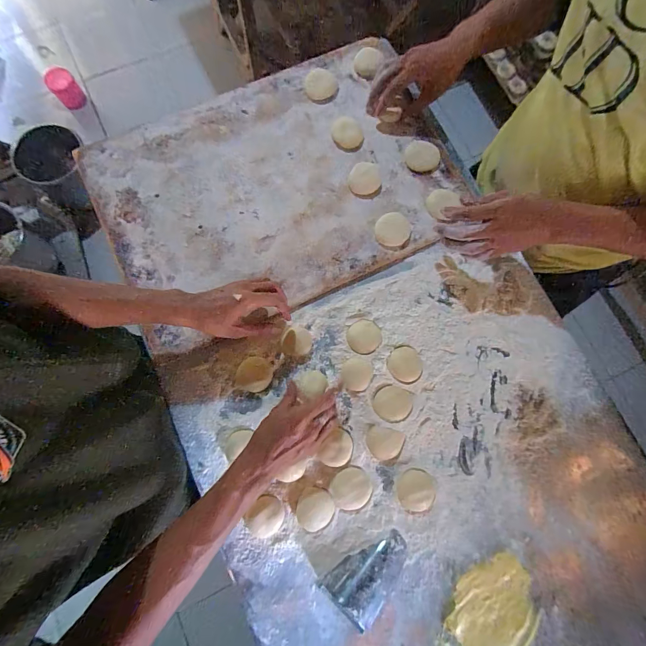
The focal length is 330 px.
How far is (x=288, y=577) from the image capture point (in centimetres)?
46.6

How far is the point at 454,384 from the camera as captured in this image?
52.4 centimetres

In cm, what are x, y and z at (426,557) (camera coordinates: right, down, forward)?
(14.9, 33.7, 47.7)

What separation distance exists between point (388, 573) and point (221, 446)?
11.51 inches

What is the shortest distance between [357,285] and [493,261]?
0.241 metres

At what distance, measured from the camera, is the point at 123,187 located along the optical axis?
579 mm

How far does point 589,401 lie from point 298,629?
0.549 metres

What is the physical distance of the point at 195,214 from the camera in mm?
571

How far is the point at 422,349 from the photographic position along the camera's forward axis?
1.727ft

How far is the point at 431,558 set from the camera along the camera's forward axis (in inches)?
18.80

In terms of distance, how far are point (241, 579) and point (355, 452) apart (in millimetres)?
232

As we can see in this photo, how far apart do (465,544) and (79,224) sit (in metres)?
1.839

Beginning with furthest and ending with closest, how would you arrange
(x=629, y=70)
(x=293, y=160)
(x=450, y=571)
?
(x=293, y=160) > (x=450, y=571) > (x=629, y=70)

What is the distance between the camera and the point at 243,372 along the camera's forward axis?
0.525 metres

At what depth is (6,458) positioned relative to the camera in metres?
0.234

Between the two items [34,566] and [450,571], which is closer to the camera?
[34,566]

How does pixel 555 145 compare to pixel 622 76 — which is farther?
pixel 555 145

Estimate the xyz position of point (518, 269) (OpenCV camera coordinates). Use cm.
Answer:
(33.0, -9.1, 56.2)

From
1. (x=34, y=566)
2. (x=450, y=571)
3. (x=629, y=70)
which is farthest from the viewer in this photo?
(x=450, y=571)

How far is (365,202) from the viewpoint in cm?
57.6

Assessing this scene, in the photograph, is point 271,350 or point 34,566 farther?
point 271,350

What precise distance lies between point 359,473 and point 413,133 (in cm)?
58.3

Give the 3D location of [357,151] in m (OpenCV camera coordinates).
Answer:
(0.060, -0.305, 0.590)
